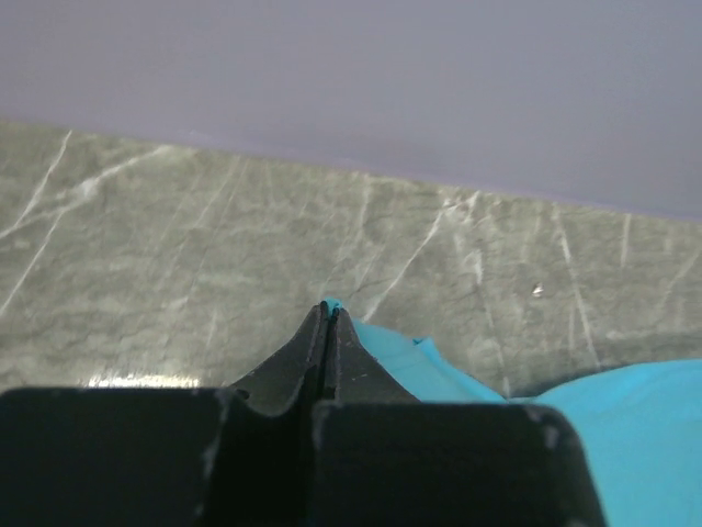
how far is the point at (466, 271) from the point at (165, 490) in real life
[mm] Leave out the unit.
357
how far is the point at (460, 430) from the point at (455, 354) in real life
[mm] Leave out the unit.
327
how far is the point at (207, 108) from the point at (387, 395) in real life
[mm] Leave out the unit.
306
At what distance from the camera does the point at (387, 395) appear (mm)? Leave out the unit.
34
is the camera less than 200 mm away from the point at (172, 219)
Nope
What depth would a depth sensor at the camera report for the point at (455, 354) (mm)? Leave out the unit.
345
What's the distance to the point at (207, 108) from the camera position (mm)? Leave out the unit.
296
